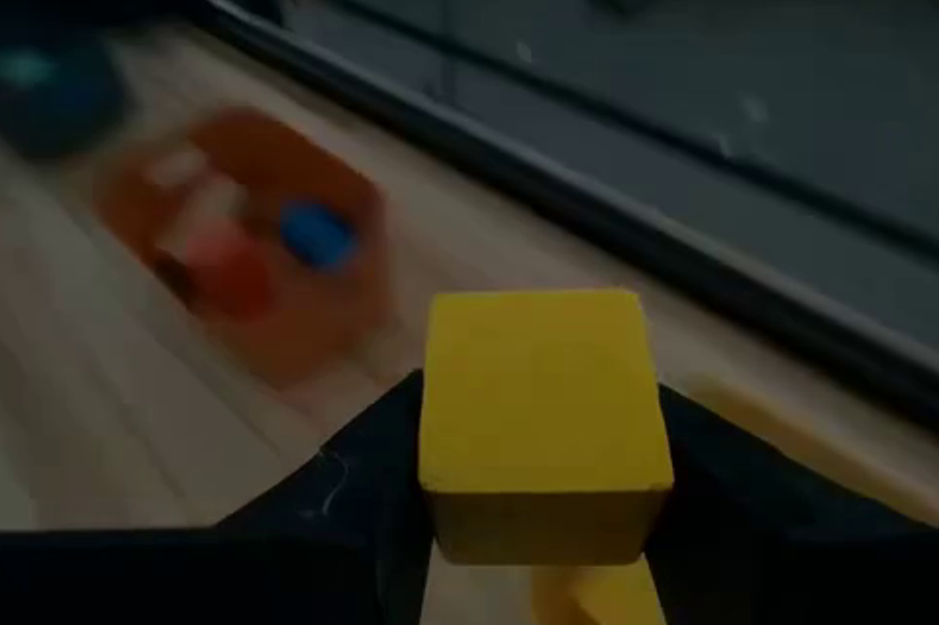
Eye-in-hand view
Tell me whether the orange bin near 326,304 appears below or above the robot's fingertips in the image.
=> above
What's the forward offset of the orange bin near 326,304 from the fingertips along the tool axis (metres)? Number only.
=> 0.168
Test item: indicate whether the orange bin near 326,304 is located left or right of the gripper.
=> left
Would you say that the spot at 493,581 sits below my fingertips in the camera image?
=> yes
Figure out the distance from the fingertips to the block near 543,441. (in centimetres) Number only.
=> 2.9
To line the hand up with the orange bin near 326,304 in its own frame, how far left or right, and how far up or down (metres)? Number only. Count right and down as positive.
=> (-0.076, 0.050)
